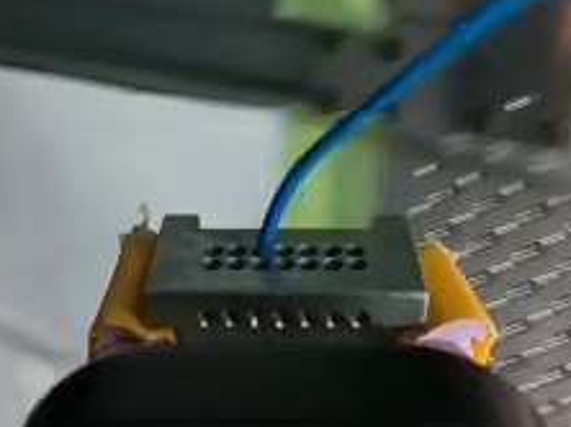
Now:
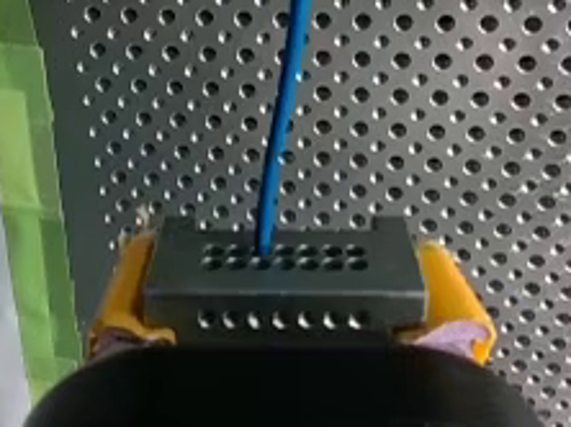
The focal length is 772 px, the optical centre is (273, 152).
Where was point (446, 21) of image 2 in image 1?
out of view
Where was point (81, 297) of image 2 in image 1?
out of view
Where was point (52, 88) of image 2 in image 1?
out of view
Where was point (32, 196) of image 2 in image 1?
out of view
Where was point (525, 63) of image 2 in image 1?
out of view
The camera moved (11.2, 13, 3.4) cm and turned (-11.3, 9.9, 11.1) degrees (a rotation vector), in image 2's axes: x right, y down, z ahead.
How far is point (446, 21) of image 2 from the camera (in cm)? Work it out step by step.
Same point in image 1: out of view, so can't triangulate
Estimated depth ≈ 38.0 cm
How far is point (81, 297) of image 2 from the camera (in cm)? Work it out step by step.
Same point in image 1: out of view, so can't triangulate
Estimated depth ≈ 50.8 cm
